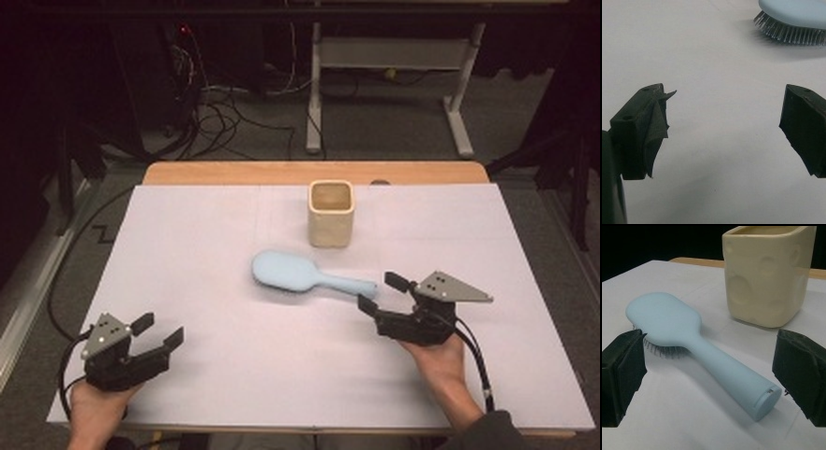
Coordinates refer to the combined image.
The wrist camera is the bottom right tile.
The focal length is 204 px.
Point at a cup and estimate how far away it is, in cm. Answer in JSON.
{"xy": [766, 272], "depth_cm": 20.1}
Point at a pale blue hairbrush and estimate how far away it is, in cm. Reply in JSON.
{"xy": [692, 347], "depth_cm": 20.2}
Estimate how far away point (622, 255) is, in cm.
75.1
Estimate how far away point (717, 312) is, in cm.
30.2
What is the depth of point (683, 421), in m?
0.17
